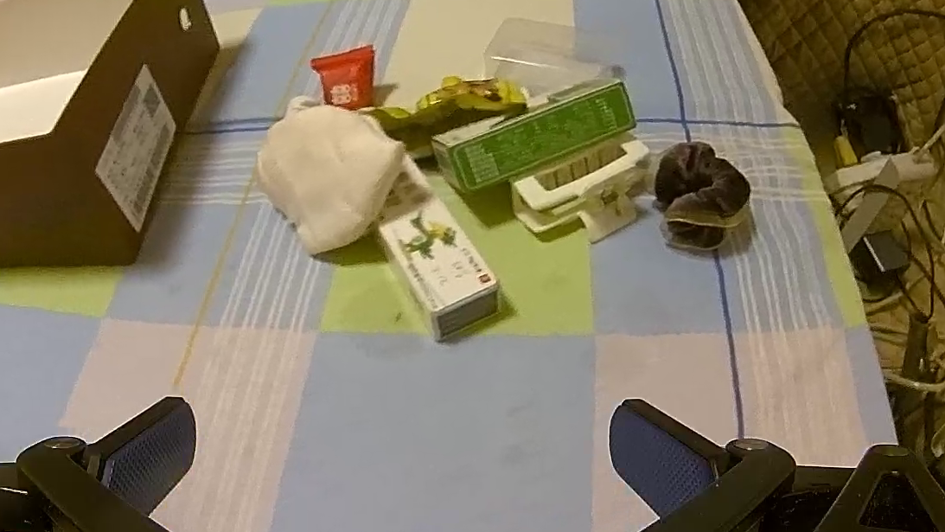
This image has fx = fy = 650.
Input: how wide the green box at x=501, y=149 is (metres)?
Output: Roughly 0.032 metres
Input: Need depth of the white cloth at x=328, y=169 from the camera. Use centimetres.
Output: Roughly 35.3 centimetres
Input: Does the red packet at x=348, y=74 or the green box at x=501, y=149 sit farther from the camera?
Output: The red packet
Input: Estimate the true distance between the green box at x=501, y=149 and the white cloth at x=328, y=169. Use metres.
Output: Roughly 0.097 metres
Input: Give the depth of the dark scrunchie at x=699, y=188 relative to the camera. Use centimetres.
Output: Roughly 34.5 centimetres
